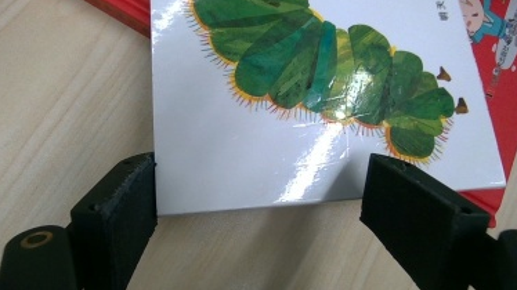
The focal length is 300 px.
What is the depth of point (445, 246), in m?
0.065
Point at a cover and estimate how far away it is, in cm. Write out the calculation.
Location: (313, 76)
Opposite edges: (153, 101), (479, 80)
Size in pixels = √((479 − 153)² + (101 − 80)²) = 327 px
True size ≈ 12.7 cm
Distance = focal length × true size ÷ size in pixels = 300 × 12.7 ÷ 327 = 11.7 cm
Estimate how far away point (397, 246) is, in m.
0.080
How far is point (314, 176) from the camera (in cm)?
10.6
